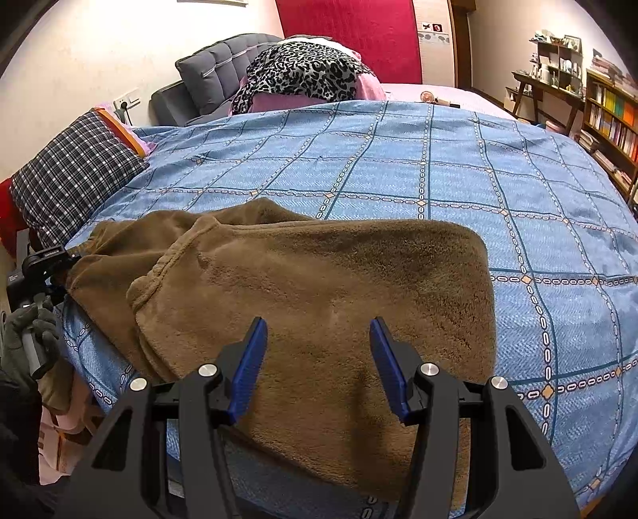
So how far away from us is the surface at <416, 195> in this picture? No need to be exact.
32 cm
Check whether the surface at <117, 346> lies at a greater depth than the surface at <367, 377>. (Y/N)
Y
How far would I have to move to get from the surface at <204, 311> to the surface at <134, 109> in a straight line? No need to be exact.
143 cm
